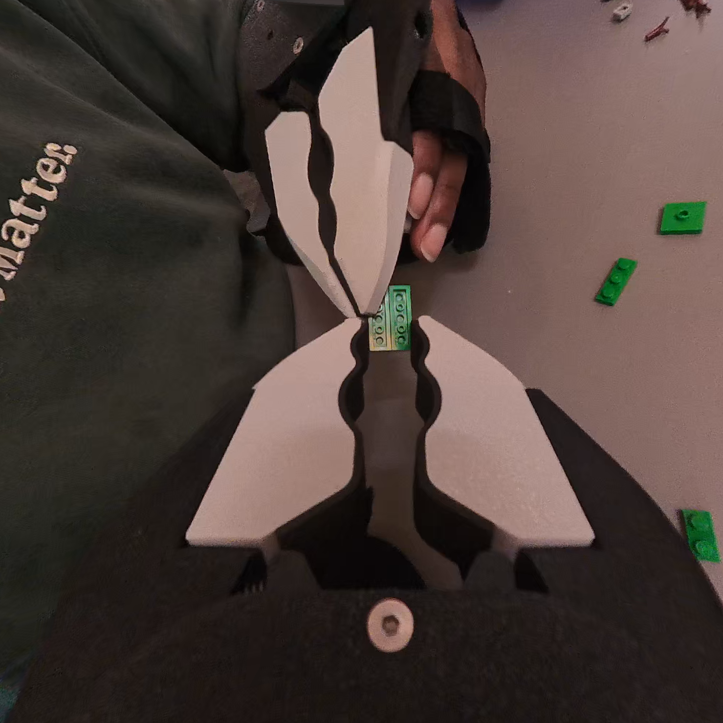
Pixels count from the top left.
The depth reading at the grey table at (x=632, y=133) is 0.204 metres.
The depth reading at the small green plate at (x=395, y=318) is 0.144 metres.
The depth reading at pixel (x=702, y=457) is 0.139 metres.
